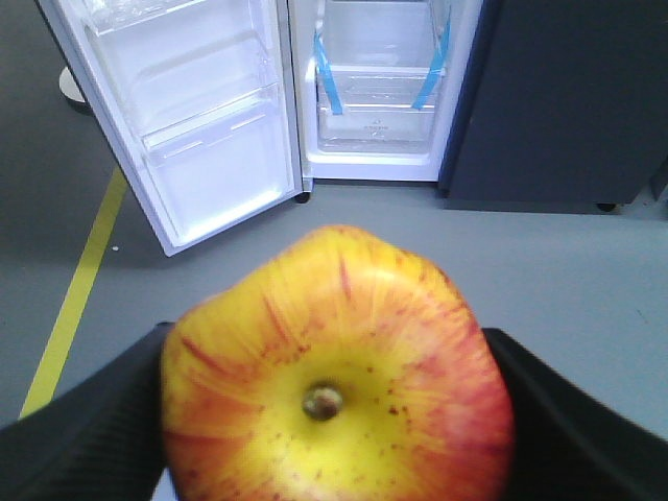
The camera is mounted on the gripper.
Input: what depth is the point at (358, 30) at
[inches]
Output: 52in
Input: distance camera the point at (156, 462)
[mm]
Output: 103mm
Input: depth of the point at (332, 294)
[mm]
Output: 94mm
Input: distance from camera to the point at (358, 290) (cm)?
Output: 9cm
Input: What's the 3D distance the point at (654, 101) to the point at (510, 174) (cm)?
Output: 32cm
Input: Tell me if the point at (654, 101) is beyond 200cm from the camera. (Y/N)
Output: N
